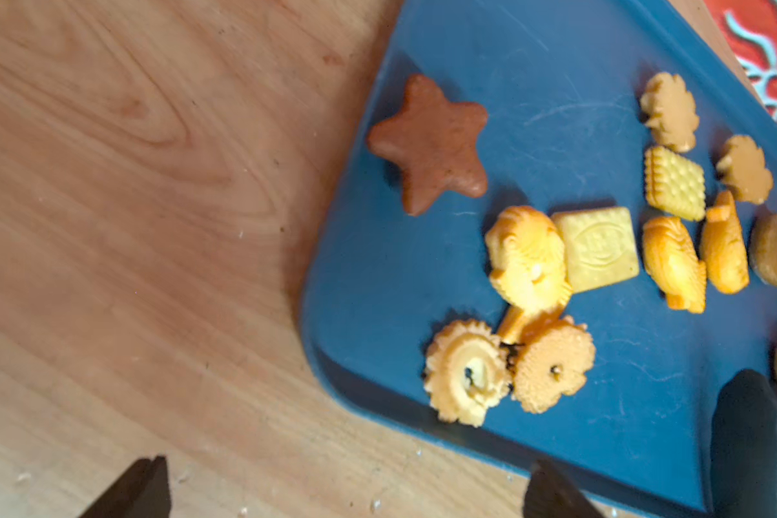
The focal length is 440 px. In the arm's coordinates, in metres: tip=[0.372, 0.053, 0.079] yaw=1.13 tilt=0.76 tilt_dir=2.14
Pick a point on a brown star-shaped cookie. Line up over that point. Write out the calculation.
Brown star-shaped cookie: at (429, 138)
Where the gripper would land: (268, 418)
Error right in the picture ≈ 0.055 m
Error up in the picture ≈ 0.096 m
Picture right, in the arm's axes = (cos(yaw), sin(yaw)) = (cos(1.13), sin(1.13)) = (0.427, 0.904)
Picture up, in the arm's axes = (-sin(yaw), cos(yaw)) = (-0.904, 0.427)
Move = error right × picture right + error up × picture up = 0.055 × (0.427, 0.904) + 0.096 × (-0.904, 0.427) = (-0.063, 0.091) m
Goal = tip + move = (0.372, 0.053) + (-0.063, 0.091) = (0.309, 0.144) m
Length of the move = √((-0.063)² + 0.091²) = 0.111 m
Lined up before moving (within 0.02 m)? 0.111 ≥ 0.02, so no
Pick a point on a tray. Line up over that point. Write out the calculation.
Tray: at (537, 25)
Where the gripper would land: (268, 418)
Error right in the picture ≈ 0.137 m
Error up in the picture ≈ 0.172 m
Picture right, in the arm's axes = (cos(yaw), sin(yaw)) = (cos(1.13), sin(1.13)) = (0.427, 0.904)
Picture up, in the arm's axes = (-sin(yaw), cos(yaw)) = (-0.904, 0.427)
Move = error right × picture right + error up × picture up = 0.137 × (0.427, 0.904) + 0.172 × (-0.904, 0.427) = (-0.097, 0.197) m
Goal = tip + move = (0.372, 0.053) + (-0.097, 0.197) = (0.275, 0.250) m
Length of the move = √((-0.097)² + 0.197²) = 0.220 m
Lined up before moving (within 0.02 m)? 0.220 ≥ 0.02, so no
